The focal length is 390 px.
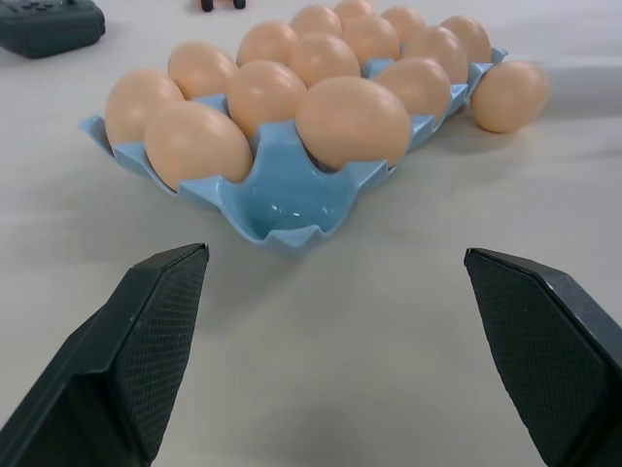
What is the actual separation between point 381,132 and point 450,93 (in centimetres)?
5.7

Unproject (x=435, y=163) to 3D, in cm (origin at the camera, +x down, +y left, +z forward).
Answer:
(-3.7, -6.6, 20.1)

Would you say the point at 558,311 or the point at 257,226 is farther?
the point at 257,226

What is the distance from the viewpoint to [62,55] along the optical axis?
0.335m

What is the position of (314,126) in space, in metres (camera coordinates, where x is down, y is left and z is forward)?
(-0.041, -0.001, 0.147)

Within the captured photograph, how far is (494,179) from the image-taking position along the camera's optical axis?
191mm

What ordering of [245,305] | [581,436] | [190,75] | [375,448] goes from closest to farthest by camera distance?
[581,436] < [375,448] < [245,305] < [190,75]

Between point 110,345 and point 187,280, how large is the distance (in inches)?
1.16

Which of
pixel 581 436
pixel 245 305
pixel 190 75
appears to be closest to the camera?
pixel 581 436

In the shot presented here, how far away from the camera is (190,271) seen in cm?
8.9

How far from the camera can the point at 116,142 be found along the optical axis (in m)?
0.161

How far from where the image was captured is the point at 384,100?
144mm

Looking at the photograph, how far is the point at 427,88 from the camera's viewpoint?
171mm

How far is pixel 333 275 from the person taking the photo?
14.5 cm

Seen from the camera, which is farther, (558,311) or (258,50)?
(258,50)

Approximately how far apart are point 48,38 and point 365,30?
0.272m

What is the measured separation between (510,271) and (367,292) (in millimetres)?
62

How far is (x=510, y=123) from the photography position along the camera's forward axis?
8.23 inches

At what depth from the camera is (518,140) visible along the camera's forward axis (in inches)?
8.67

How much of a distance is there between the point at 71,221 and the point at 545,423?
182mm

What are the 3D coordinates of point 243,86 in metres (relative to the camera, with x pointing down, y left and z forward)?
(-0.063, 0.028, 0.161)

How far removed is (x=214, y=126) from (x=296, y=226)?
0.048m
